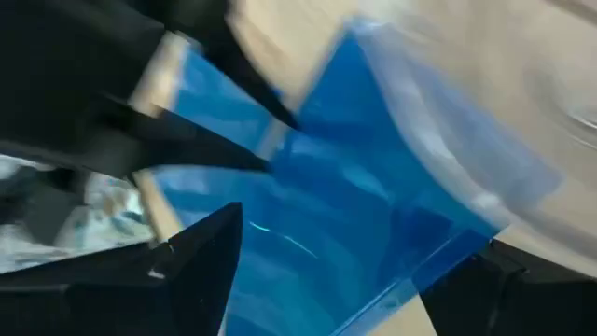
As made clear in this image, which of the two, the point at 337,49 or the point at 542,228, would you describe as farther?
the point at 337,49

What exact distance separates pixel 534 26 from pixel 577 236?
0.266 ft

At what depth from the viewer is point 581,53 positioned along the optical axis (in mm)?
108

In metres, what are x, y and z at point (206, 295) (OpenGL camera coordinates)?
(-0.022, -0.031, -0.074)

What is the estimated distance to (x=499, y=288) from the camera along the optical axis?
0.062m

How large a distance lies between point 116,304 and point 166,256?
26 millimetres

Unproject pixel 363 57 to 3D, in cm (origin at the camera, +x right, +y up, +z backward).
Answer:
(3.6, 6.1, -16.7)

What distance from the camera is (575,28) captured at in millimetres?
109

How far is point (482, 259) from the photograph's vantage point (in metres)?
0.067

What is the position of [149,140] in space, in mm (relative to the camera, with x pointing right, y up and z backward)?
(-68, 13, -139)

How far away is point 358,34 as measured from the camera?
171mm

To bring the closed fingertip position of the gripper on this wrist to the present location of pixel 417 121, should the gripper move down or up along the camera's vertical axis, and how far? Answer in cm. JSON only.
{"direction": "up", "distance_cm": 4.2}

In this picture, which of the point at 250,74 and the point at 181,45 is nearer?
the point at 250,74

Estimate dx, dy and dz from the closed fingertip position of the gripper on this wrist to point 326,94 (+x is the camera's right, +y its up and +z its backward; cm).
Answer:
(0.7, 6.3, -7.3)

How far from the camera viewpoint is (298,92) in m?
0.204

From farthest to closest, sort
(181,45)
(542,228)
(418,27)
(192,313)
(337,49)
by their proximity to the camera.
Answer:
(181,45) → (337,49) → (418,27) → (542,228) → (192,313)

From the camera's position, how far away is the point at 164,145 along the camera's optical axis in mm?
145

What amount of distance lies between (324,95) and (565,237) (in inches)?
5.12

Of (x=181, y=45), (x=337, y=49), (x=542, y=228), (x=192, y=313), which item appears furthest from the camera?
(x=181, y=45)

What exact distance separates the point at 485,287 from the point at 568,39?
0.340ft

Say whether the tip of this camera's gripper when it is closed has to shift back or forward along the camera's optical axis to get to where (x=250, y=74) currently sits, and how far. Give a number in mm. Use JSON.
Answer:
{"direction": "forward", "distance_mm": 44}

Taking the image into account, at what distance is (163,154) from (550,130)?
16.5cm

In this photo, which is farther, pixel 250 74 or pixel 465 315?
pixel 250 74

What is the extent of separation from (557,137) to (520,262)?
0.077m

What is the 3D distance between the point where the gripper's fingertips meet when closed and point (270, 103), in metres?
0.083

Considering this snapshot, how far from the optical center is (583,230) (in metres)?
0.109

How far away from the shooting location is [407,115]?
15.4cm
